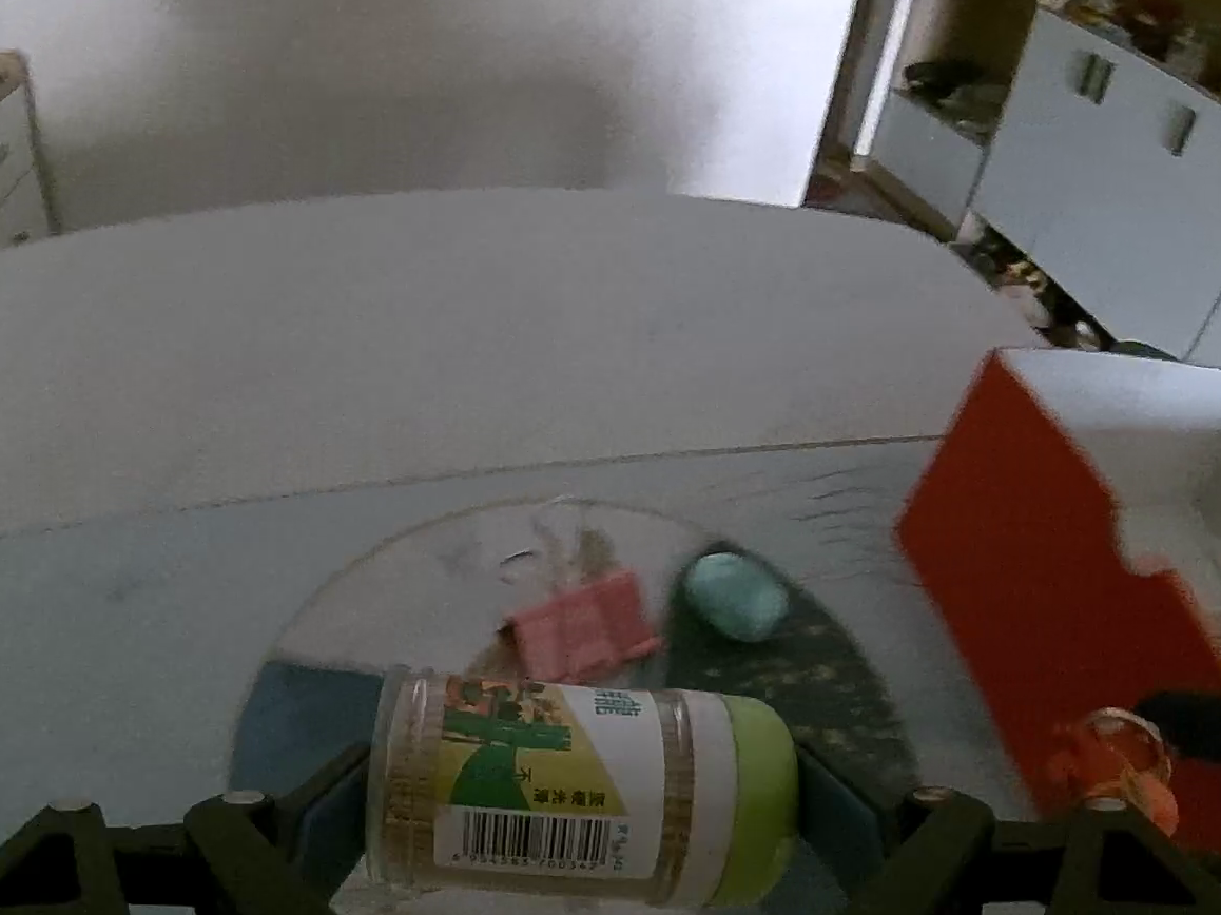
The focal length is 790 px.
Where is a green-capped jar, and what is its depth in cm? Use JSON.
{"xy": [577, 791], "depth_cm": 11.7}
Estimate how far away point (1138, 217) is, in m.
1.55
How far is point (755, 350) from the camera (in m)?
0.42
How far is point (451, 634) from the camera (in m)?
0.28
